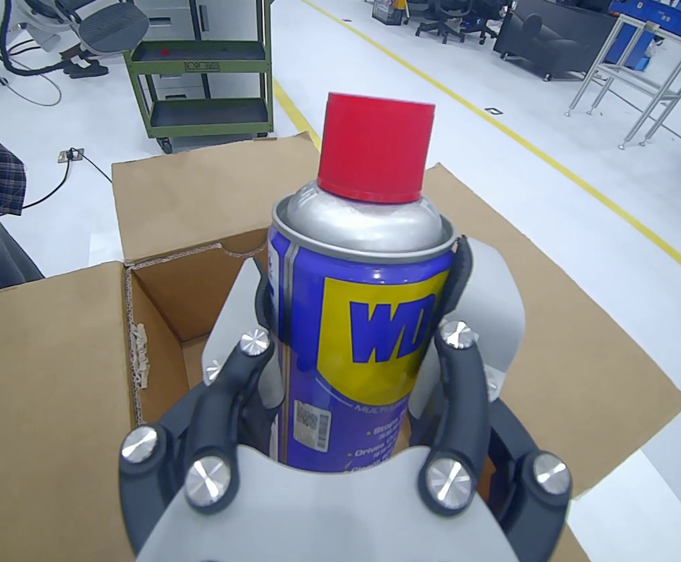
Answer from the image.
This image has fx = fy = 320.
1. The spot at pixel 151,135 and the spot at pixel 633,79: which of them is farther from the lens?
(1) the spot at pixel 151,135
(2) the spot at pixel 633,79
2
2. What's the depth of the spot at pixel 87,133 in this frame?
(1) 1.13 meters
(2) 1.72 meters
2
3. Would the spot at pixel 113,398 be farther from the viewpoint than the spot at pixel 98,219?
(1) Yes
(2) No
2
